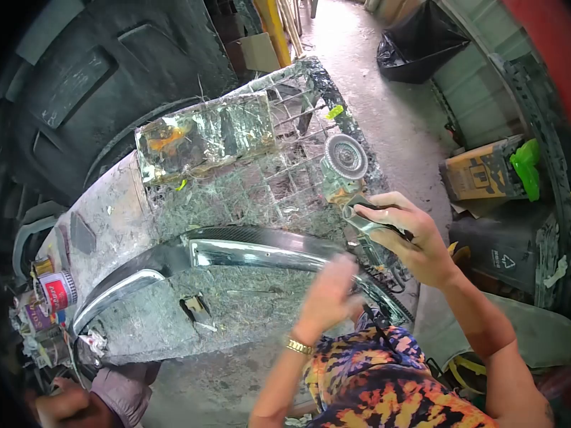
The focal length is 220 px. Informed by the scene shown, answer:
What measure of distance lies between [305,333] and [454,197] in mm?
1450

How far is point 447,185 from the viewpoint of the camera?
1246mm

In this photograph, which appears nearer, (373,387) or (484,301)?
(484,301)

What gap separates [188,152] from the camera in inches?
12.81

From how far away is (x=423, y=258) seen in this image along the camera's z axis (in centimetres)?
19.9

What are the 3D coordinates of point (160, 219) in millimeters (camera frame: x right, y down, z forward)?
(-342, 13, 526)

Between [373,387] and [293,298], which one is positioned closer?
[373,387]

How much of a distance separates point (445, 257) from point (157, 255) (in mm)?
608

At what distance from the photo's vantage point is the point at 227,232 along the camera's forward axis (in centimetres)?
47.6

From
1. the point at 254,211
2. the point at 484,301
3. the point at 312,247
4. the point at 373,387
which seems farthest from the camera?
the point at 254,211

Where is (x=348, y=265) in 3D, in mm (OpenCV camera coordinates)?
(124, 103, 412)

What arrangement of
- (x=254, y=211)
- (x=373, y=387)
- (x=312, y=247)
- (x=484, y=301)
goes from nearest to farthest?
(x=484, y=301)
(x=373, y=387)
(x=312, y=247)
(x=254, y=211)

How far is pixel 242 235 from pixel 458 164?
1.38m

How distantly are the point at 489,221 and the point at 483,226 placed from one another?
7.6cm

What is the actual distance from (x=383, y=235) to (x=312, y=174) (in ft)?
0.91

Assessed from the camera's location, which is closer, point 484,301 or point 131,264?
point 484,301

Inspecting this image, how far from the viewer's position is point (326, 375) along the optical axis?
0.48 meters

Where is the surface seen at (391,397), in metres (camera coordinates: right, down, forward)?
(0.149, 0.276, 0.210)

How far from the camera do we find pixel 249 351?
133.9cm

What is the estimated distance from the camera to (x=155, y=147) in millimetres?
311

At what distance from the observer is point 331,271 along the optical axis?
1.358 feet

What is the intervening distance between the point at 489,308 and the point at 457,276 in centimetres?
8.8

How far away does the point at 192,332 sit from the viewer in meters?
0.52
